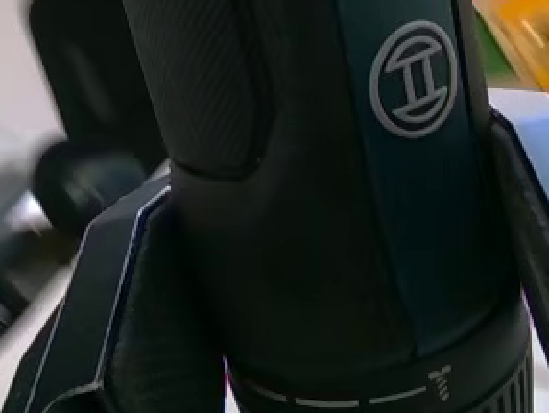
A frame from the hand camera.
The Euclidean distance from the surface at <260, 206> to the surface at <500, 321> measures 3 cm.
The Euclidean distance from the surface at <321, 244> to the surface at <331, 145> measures 1 cm.
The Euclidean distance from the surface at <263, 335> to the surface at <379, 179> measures 2 cm.
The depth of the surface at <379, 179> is 7 cm.
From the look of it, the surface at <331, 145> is 7 cm from the camera.
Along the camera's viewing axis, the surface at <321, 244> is 7 cm out.
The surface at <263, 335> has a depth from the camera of 8 cm.
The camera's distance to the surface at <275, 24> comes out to 6 cm.
